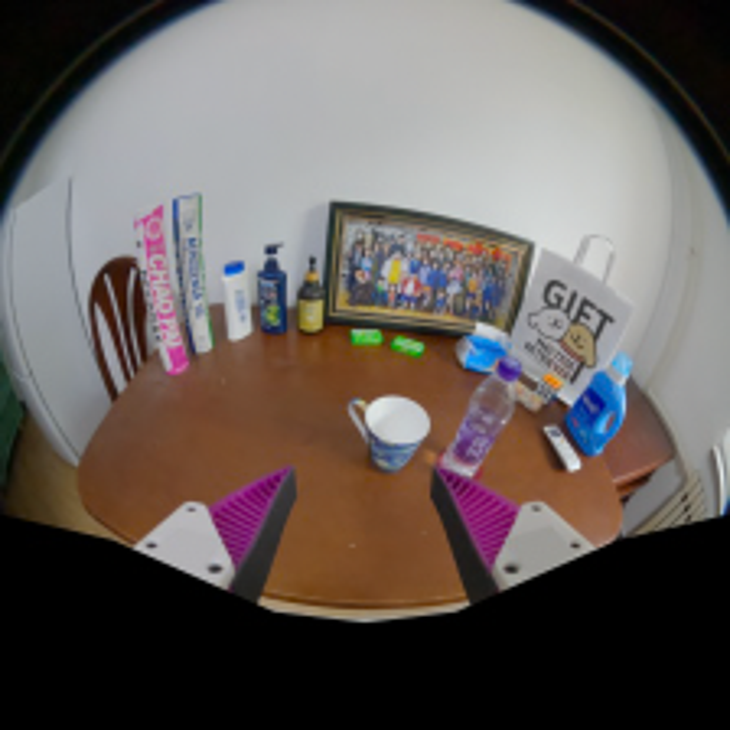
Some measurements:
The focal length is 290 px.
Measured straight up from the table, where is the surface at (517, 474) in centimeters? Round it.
0 cm.
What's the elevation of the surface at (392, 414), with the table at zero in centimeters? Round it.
8 cm.
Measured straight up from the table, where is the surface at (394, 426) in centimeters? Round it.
7 cm.
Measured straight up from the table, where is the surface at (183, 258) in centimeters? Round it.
25 cm.
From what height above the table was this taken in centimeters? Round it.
40 cm.
